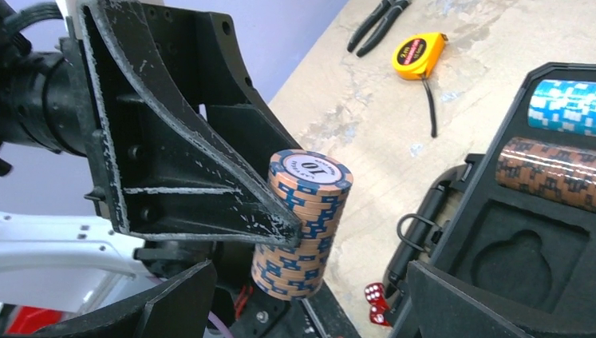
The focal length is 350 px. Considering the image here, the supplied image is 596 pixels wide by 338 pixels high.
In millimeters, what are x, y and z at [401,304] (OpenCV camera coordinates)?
(83, 108, 268)

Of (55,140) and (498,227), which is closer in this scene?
(55,140)

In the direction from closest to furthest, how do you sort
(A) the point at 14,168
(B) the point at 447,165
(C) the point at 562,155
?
(C) the point at 562,155 → (B) the point at 447,165 → (A) the point at 14,168

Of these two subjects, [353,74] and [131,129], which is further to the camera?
[353,74]

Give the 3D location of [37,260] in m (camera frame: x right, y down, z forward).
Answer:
(-0.280, 0.099, 0.381)

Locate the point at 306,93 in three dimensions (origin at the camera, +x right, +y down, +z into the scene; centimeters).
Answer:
(1.5, -12.5, 58.3)

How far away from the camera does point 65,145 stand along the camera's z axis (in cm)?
19.1

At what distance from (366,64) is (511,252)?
345mm

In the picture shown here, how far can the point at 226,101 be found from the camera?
7.56 inches

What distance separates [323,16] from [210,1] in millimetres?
200

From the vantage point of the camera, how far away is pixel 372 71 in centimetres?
49.2

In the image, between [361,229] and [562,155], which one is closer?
[562,155]

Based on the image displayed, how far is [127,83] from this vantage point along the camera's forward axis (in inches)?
5.78

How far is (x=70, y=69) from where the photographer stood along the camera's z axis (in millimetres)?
153

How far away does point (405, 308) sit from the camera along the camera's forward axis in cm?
25.8

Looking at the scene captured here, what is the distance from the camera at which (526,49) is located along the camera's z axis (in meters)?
0.341

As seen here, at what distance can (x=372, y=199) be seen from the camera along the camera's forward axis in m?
0.394

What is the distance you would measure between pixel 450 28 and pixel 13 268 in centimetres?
57.6

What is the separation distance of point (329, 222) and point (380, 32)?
16.72 inches

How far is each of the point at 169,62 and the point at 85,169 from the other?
1.759 feet

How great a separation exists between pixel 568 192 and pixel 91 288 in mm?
980

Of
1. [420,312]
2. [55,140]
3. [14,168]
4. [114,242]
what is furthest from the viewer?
[14,168]

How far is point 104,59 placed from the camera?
0.455ft
